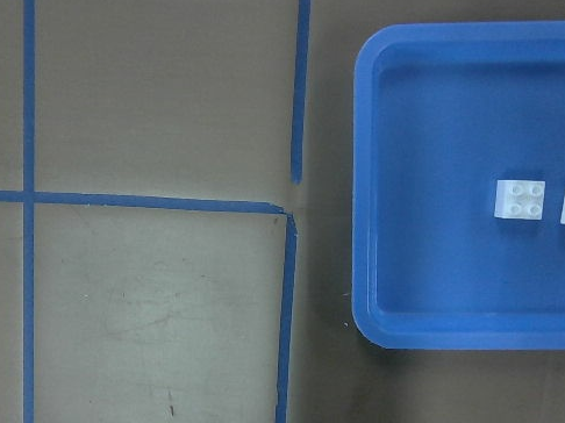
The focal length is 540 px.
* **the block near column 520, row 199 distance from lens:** 45 cm
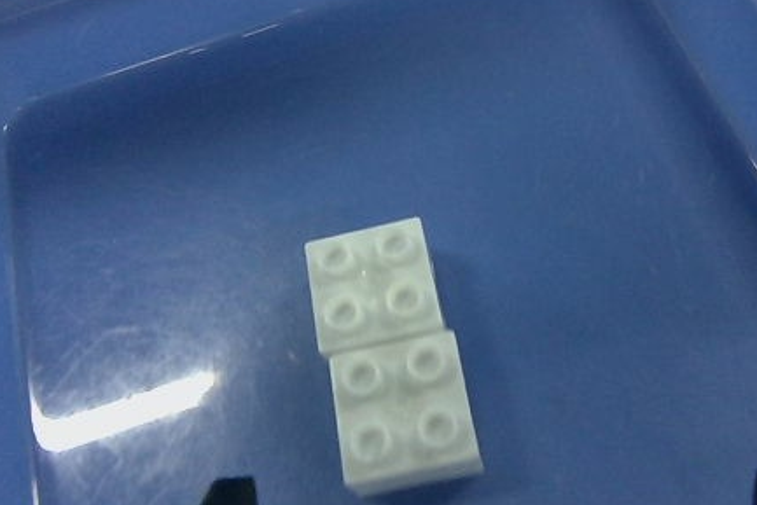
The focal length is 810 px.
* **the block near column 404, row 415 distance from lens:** 19 cm
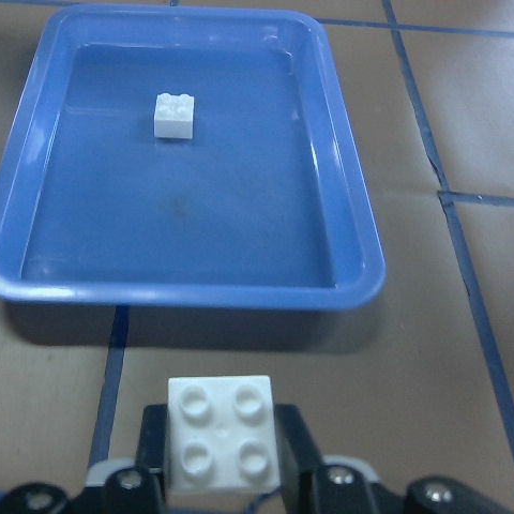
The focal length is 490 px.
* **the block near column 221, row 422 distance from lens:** 14 cm
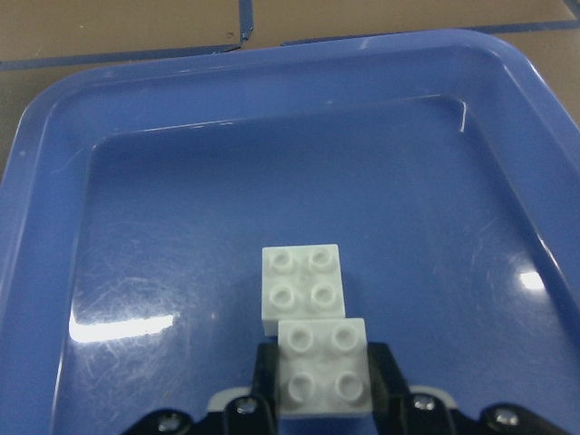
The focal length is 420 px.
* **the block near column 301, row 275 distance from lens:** 17 cm
